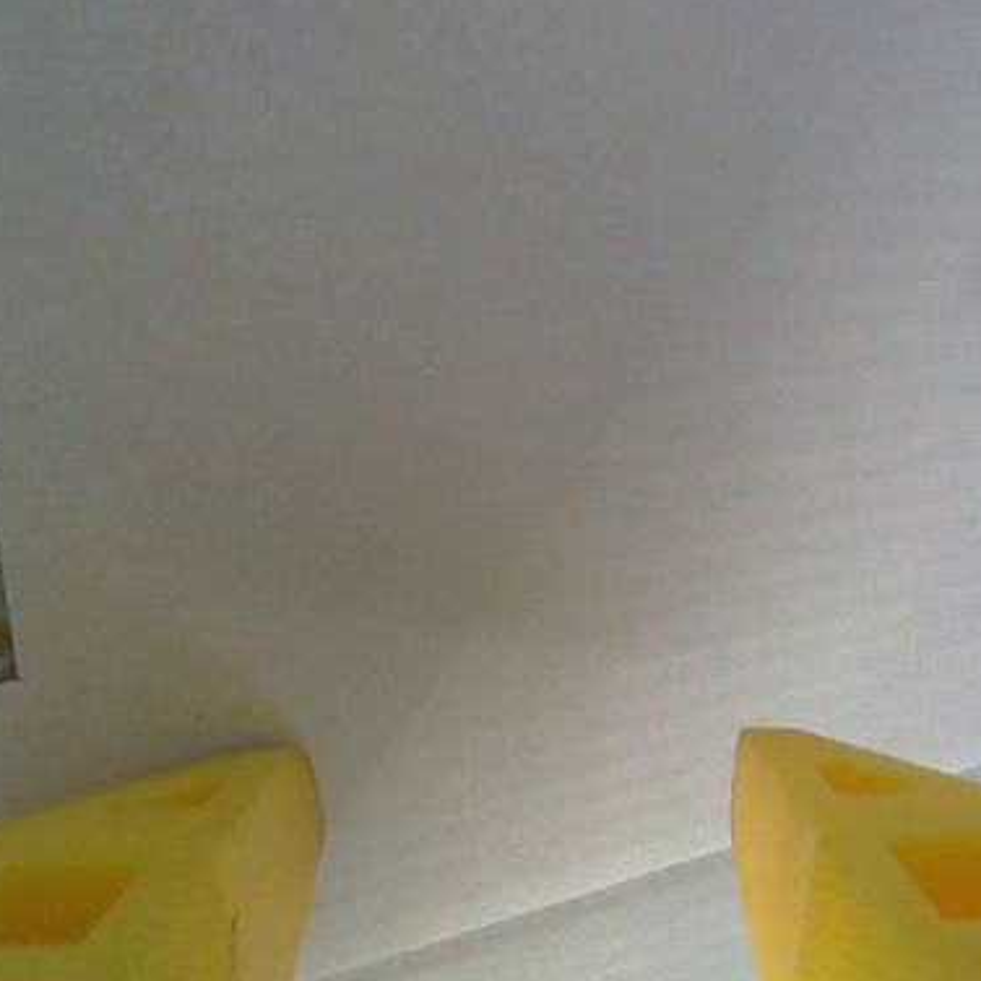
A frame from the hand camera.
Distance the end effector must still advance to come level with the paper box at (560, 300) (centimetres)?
Roughly 1.3 cm.
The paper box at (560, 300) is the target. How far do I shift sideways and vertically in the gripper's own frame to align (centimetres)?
Right 0.4 cm; up 4.2 cm.
